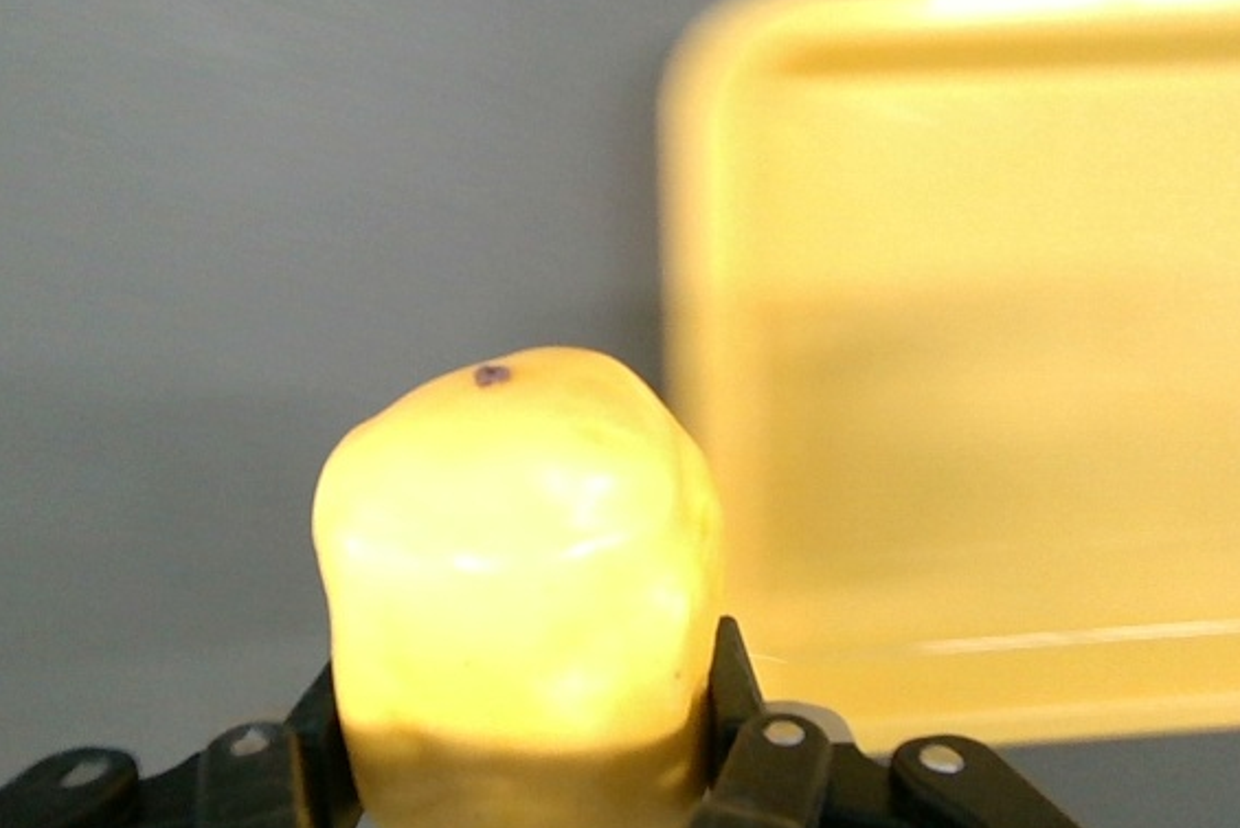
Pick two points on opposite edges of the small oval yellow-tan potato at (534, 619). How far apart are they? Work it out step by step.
Physical size ~ 5.8 cm
Edges: (330, 619), (716, 619)
Size in the image = 716 - 330 = 386 px
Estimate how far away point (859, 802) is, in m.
0.11
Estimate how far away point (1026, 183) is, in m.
0.28
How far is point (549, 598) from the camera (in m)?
0.12
